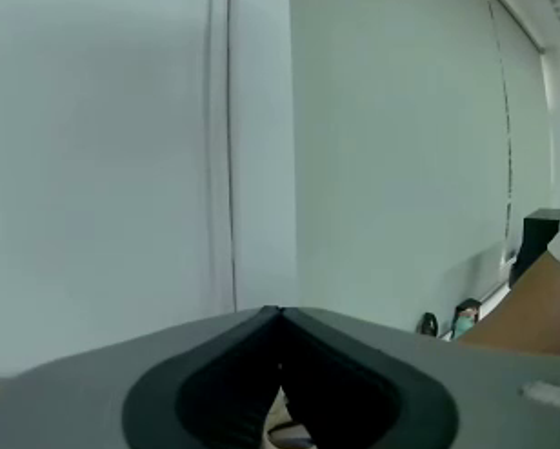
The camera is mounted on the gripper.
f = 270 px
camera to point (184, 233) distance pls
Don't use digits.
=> thirty-seven centimetres
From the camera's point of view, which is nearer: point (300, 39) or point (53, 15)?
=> point (53, 15)
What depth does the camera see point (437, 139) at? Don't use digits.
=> ninety-five centimetres
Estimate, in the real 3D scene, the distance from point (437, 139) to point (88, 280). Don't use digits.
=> one hundred fourteen centimetres
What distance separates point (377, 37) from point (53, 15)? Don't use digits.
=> eighty-seven centimetres
